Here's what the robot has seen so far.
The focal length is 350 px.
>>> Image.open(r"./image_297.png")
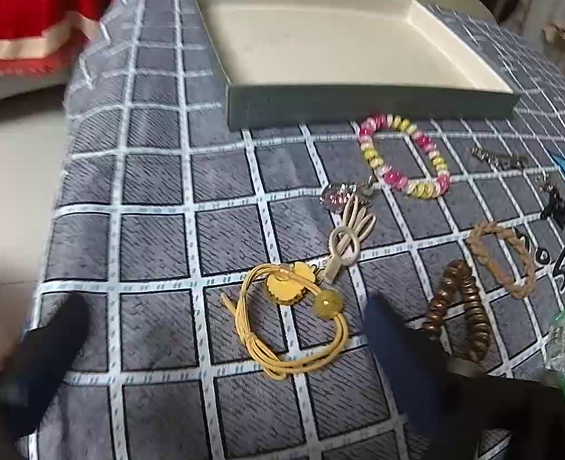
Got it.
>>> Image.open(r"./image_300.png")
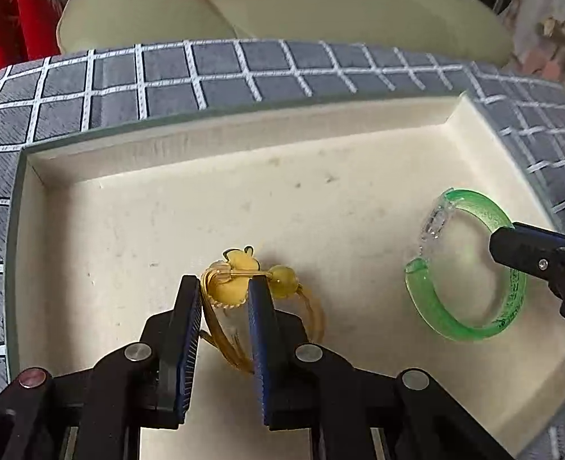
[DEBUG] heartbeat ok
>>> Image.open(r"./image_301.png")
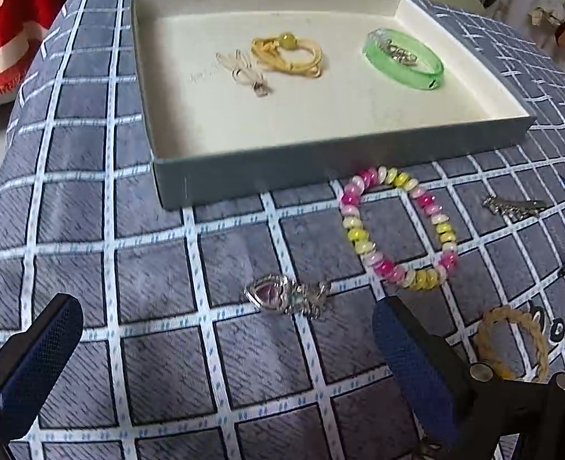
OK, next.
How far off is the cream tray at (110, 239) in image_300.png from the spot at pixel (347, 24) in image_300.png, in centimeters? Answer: 51.8cm
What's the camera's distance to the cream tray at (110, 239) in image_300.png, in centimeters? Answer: 15.0cm
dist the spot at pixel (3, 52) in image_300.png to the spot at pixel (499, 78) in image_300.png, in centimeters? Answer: 77.9cm
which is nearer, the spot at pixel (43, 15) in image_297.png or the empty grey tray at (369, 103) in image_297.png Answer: the empty grey tray at (369, 103) in image_297.png
